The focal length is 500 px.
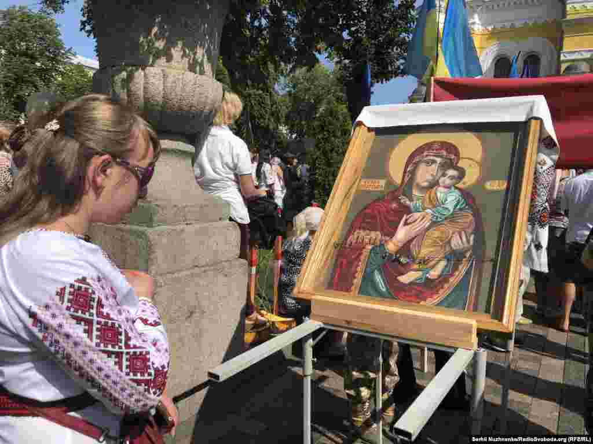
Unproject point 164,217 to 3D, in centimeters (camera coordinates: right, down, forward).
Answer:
(-76, -3, 286)

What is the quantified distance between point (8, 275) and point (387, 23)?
13.3 m

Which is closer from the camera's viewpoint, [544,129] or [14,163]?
[14,163]

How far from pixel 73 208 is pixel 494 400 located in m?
3.34

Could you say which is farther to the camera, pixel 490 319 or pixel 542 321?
pixel 542 321

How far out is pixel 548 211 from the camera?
13.8 feet

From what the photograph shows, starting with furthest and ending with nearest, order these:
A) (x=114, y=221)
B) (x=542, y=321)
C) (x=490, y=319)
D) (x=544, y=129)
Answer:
(x=542, y=321) → (x=544, y=129) → (x=490, y=319) → (x=114, y=221)

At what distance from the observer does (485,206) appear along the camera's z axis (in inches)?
91.2

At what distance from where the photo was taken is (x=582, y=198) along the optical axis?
483 cm

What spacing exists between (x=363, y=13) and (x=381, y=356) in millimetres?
5759

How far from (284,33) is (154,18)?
11.2ft

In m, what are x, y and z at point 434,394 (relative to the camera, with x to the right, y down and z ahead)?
(0.42, 0.53, 1.52)

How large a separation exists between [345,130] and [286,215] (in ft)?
16.2

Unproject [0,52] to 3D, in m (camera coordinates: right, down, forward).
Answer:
(-13.09, -7.53, 22.11)

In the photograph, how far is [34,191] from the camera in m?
1.20

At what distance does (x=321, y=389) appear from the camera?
3.70m

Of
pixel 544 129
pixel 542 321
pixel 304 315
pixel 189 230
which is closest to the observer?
pixel 544 129

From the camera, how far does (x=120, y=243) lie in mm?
2805

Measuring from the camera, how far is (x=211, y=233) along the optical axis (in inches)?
124

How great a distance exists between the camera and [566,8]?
25.4m

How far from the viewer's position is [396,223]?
2459 mm

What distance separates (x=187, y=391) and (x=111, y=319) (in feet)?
6.70

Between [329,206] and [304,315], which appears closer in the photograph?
[329,206]
